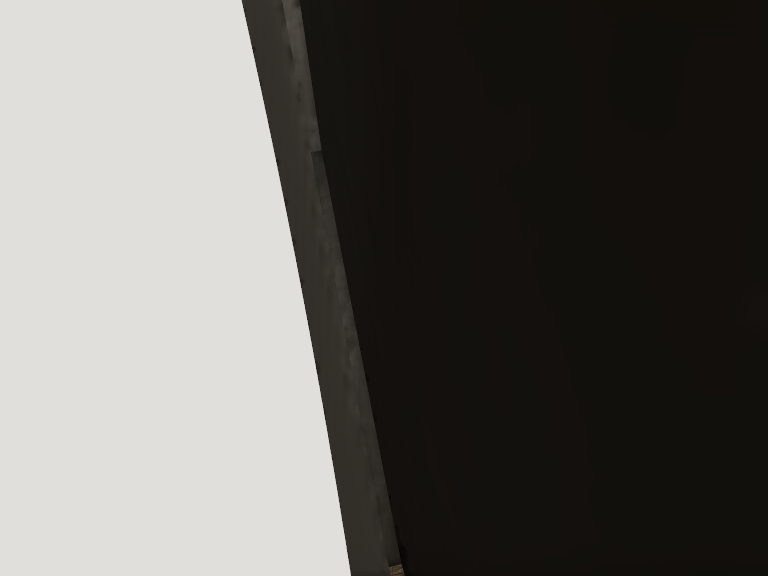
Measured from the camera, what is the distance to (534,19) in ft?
0.56

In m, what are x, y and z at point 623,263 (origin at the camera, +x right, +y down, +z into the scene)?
(0.066, -0.007, 0.146)

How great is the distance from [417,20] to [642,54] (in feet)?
0.77

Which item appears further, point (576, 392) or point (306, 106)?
point (306, 106)

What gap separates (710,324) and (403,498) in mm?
1573

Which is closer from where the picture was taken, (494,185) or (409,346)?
(494,185)

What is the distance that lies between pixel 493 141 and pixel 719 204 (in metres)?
0.13

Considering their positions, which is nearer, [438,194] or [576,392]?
[576,392]

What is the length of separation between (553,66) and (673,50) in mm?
57

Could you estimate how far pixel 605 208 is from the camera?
150 mm

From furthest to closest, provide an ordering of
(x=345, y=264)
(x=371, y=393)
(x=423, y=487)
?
(x=345, y=264) → (x=371, y=393) → (x=423, y=487)

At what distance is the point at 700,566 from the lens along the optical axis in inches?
5.39

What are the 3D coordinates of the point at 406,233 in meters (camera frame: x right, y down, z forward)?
(0.023, -0.055, 0.532)

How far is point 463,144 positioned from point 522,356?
0.372 feet

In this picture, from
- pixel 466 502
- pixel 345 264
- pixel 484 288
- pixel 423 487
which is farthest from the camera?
pixel 345 264

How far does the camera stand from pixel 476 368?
1.122 ft

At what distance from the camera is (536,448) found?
0.25 m

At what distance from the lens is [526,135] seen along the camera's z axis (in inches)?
7.68

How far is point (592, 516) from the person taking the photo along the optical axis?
200 millimetres

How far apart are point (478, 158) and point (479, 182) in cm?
1.2

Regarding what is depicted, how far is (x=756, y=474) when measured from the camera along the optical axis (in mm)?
111

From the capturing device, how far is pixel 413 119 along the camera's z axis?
1.288 feet

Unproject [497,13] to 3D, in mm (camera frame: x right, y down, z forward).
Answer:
(43, -104, 201)
